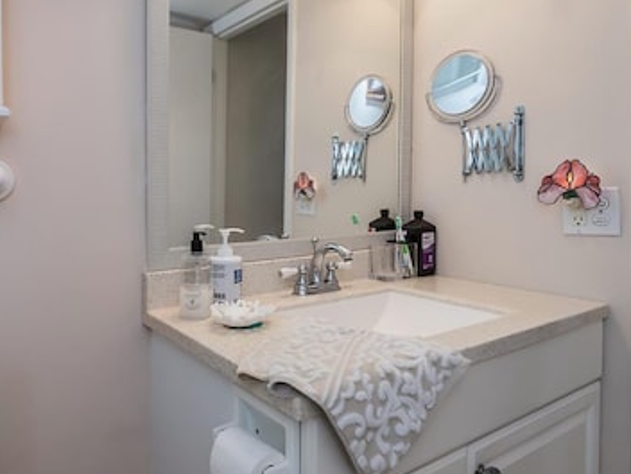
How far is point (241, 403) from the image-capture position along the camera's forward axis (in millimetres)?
746

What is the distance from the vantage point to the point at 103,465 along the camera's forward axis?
0.99m

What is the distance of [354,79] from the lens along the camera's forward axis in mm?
1423

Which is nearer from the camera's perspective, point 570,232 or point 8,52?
point 8,52

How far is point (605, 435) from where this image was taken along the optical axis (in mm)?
1305

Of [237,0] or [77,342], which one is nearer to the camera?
[77,342]

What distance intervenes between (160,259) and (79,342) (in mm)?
251

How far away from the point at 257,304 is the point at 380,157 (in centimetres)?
76

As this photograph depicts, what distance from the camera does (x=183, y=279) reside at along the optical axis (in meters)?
1.04

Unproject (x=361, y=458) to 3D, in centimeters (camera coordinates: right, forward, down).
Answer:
(5, 67, 30)

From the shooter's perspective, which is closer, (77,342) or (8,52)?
(8,52)

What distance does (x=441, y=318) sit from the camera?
1.24m

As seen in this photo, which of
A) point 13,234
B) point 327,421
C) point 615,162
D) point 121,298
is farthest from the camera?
point 615,162

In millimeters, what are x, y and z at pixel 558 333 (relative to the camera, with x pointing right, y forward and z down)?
(495, 1105, 194)

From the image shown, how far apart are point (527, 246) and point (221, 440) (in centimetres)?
103

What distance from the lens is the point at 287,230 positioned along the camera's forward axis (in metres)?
1.26

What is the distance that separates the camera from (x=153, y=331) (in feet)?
3.28

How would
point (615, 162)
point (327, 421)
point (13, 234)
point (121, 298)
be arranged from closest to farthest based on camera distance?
point (327, 421), point (13, 234), point (121, 298), point (615, 162)

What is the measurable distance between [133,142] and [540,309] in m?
1.02

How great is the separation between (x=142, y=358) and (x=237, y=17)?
904 mm

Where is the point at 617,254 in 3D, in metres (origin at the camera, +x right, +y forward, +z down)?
(0.69, 1.24, 0.03)

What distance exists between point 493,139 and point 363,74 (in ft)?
1.40

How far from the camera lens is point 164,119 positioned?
0.98 metres
